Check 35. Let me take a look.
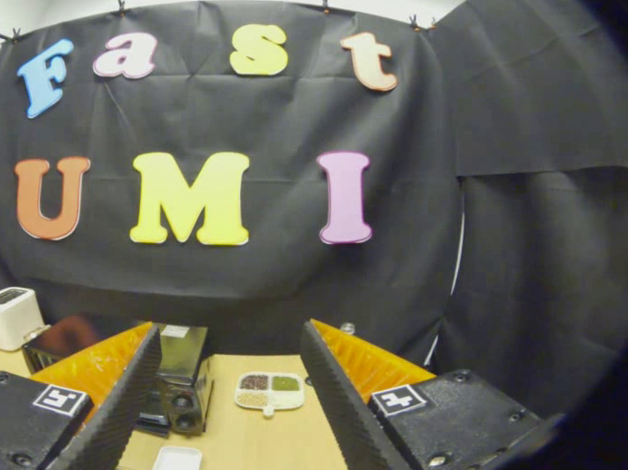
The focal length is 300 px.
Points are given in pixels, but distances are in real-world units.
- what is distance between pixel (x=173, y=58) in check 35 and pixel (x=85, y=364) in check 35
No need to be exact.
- 947 mm
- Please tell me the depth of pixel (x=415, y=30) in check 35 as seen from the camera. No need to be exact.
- 859 mm
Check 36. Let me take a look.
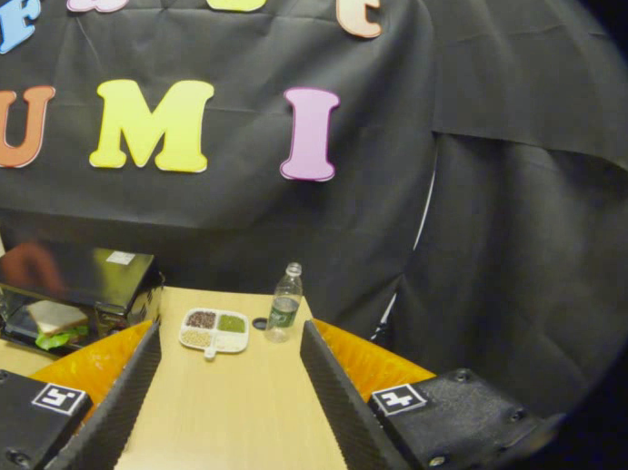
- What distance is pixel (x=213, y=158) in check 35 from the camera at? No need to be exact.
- 720 mm
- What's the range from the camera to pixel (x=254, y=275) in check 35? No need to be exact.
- 754 mm
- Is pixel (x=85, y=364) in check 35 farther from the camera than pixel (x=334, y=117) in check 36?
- nope
